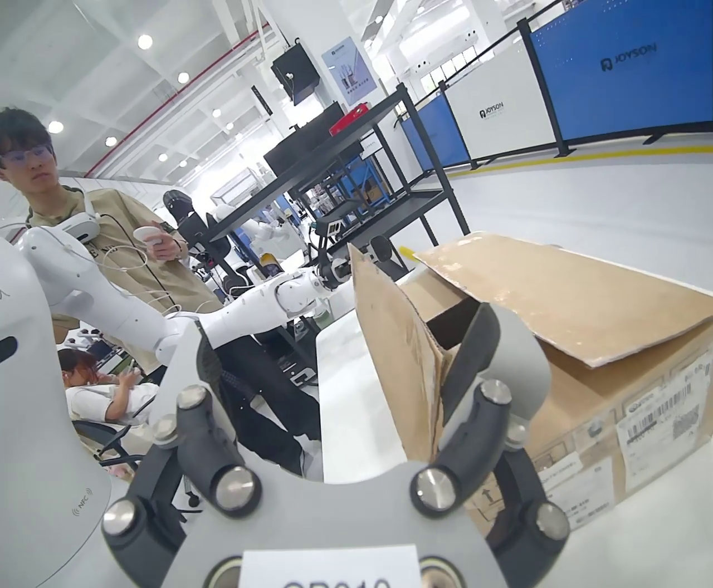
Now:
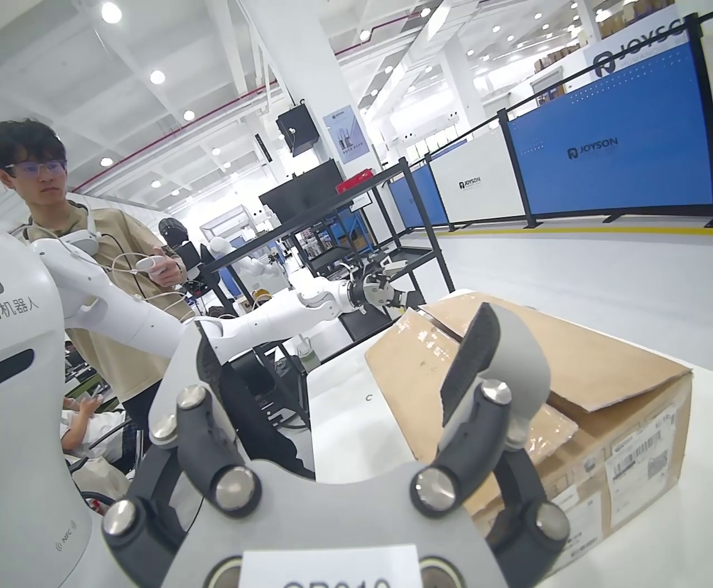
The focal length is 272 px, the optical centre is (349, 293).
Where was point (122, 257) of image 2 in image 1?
[123, 236]
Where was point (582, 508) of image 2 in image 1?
[587, 475]
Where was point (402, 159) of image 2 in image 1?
[400, 88]
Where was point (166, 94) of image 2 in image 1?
[156, 58]
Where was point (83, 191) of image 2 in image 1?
[94, 175]
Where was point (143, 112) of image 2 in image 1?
[137, 82]
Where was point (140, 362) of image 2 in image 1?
hidden
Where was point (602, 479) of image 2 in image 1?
[613, 444]
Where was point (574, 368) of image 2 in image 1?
[584, 311]
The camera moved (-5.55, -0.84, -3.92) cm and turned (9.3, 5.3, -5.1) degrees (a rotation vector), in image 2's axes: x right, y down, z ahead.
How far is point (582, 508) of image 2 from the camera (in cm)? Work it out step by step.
In image 1: (587, 475)
Lens distortion: too large to triangulate
Depth ≈ 20.9 cm
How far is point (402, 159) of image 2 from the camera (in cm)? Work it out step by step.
In image 1: (400, 88)
Lens distortion: too large to triangulate
Depth ≈ 88.9 cm
